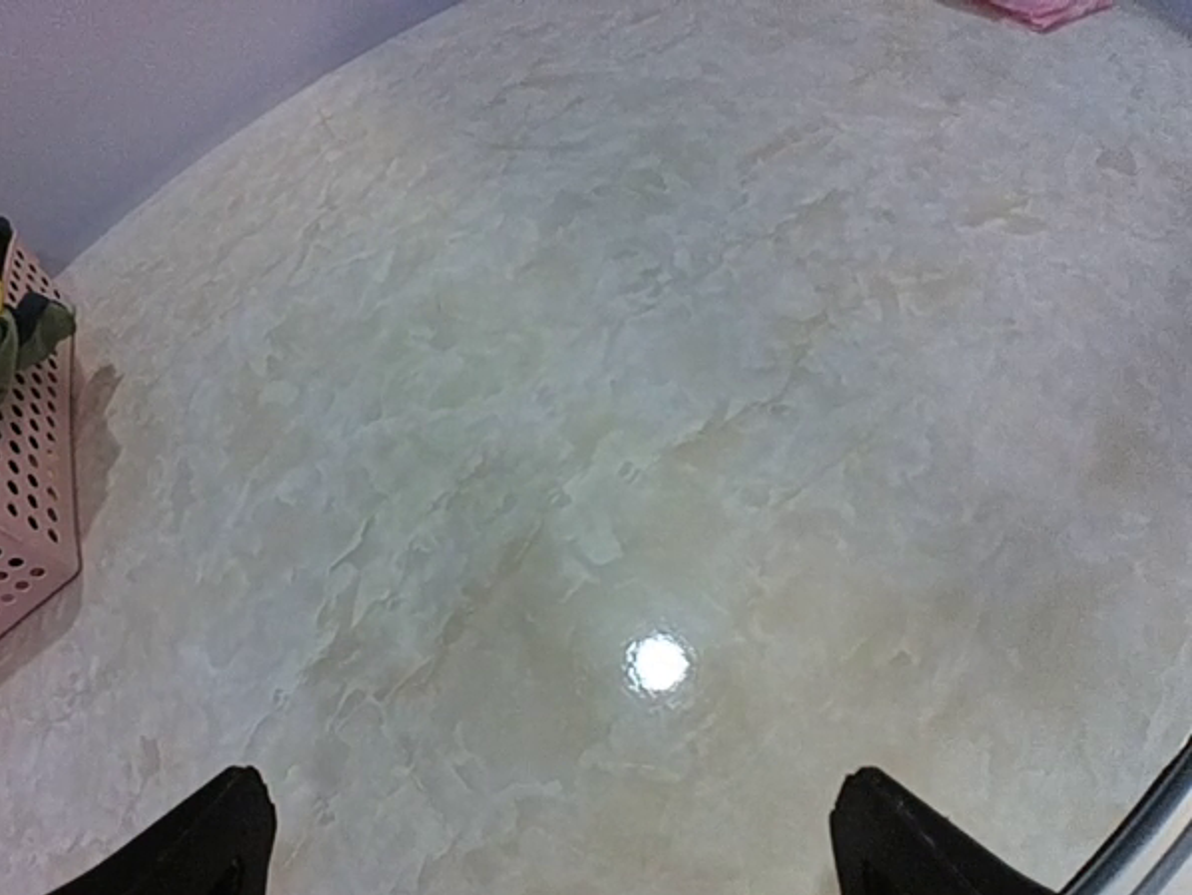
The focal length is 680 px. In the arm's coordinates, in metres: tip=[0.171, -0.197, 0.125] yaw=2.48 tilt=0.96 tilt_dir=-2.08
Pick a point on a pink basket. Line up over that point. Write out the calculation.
Pink basket: pixel (10, 549)
Going straight down, the gripper lands at: (634, 813)
Gap right in the picture ~ -0.294 m
Gap up in the picture ~ 0.092 m
Picture right, in the arm's axes = (cos(yaw), sin(yaw)) = (cos(2.48), sin(2.48)) = (-0.789, 0.614)
Picture up, in the arm's axes = (-sin(yaw), cos(yaw)) = (-0.614, -0.789)
Move = gap right * picture right + gap up * picture up = -0.294 * (-0.789, 0.614) + 0.092 * (-0.614, -0.789) = (0.175, -0.253) m
New position = tip + move = (0.171, -0.197) + (0.175, -0.253) = (0.346, -0.450) m
Distance to move = sqrt(0.175**2 + (-0.253)**2) = 0.308 m
Lined up before moving (within 0.02 m)? 0.308 >= 0.02, so no
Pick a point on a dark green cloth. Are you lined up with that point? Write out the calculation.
Dark green cloth: pixel (46, 319)
Going straight down, the gripper lands at: (634, 813)
Gap right in the picture ~ -0.310 m
Gap up in the picture ~ 0.226 m
Picture right, in the arm's axes = (cos(yaw), sin(yaw)) = (cos(2.48), sin(2.48)) = (-0.789, 0.614)
Picture up, in the arm's axes = (-sin(yaw), cos(yaw)) = (-0.614, -0.789)
Move = gap right * picture right + gap up * picture up = -0.310 * (-0.789, 0.614) + 0.226 * (-0.614, -0.789) = (0.106, -0.369) m
New position = tip + move = (0.171, -0.197) + (0.106, -0.369) = (0.277, -0.566) m
Distance to move = sqrt(0.106**2 + (-0.369)**2) = 0.384 m
Lined up (within 0.02 m)? 0.384 >= 0.02, so no
